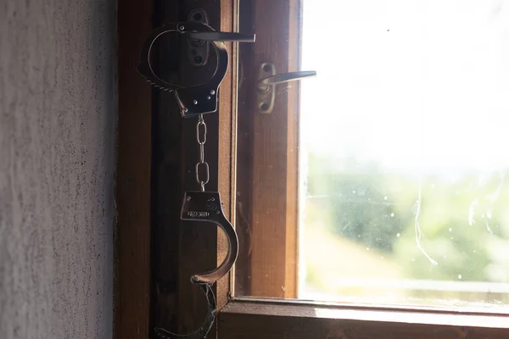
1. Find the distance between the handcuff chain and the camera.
54.1cm
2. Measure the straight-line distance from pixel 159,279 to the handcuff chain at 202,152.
11.4cm
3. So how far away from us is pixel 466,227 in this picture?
59.2cm
